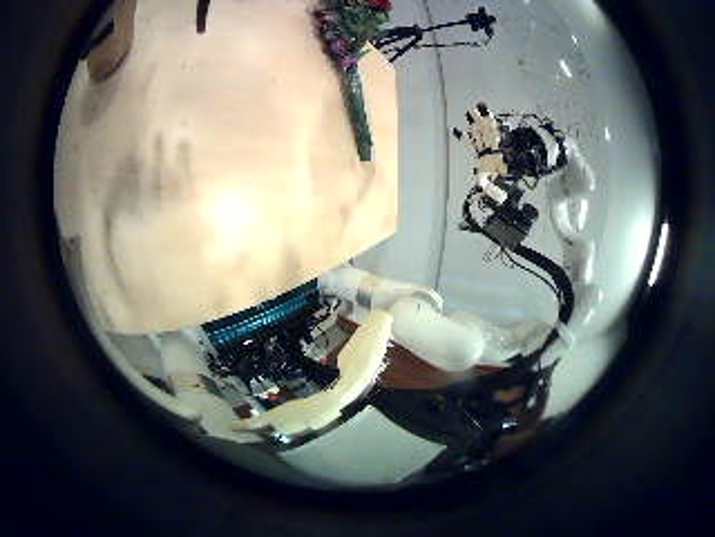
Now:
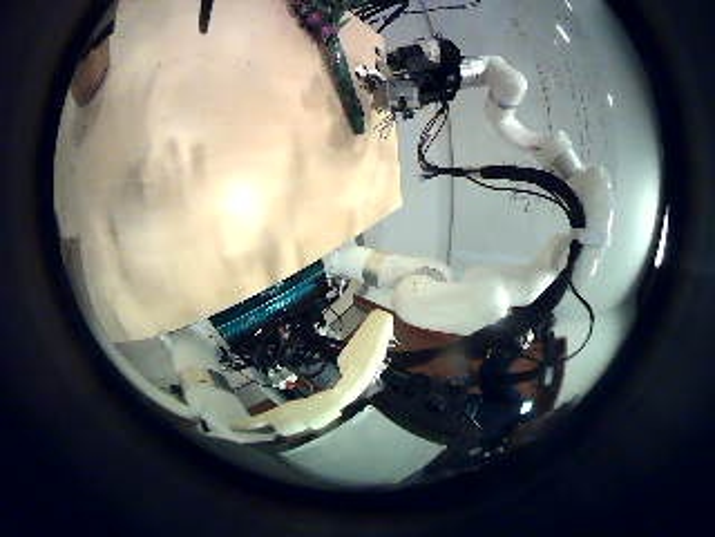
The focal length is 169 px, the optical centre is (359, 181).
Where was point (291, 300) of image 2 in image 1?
[282, 315]
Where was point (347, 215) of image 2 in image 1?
[346, 238]
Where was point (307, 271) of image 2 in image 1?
[301, 288]
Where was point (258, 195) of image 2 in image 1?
[266, 212]
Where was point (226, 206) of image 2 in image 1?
[234, 219]
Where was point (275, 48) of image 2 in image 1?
[298, 69]
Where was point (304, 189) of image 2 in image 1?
[310, 209]
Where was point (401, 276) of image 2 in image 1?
[394, 298]
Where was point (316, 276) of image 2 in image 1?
[309, 293]
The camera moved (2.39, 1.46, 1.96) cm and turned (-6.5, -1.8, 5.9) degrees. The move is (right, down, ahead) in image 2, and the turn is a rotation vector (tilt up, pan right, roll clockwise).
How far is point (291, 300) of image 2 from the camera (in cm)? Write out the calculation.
Match in image 1: (282, 315)
Lens distortion: too large to triangulate
Depth ≈ 35.9 cm
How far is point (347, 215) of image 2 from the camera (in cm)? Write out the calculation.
Match in image 1: (346, 238)
Lens distortion: small
Corrected for the turn = (346, 238) rotated by (6.5, 1.8, -5.9) degrees = (356, 218)
Disparity in x = 356 − 347 = 9 px, too small to triangulate
Depth ≈ 45.8 cm
